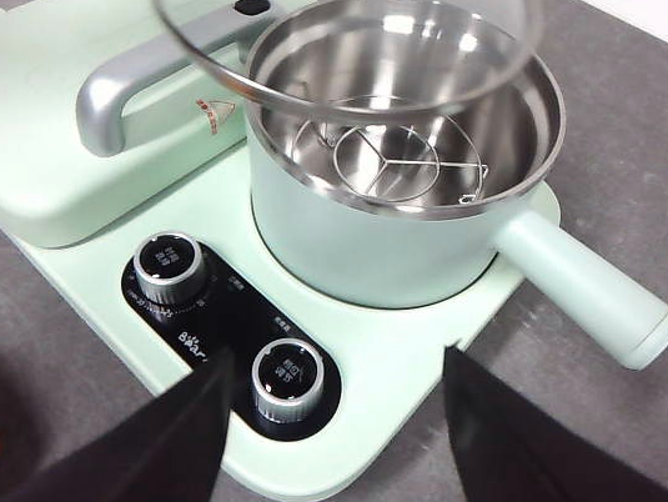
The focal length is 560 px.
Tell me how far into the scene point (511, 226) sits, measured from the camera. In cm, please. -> Roughly 26 cm from the viewpoint.
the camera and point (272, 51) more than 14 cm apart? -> Yes.
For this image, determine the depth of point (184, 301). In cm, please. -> Close to 29 cm.
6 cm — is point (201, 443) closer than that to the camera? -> No.
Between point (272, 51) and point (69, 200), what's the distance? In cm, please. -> 13 cm
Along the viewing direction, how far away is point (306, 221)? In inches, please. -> Point (306, 221) sits about 10 in away.
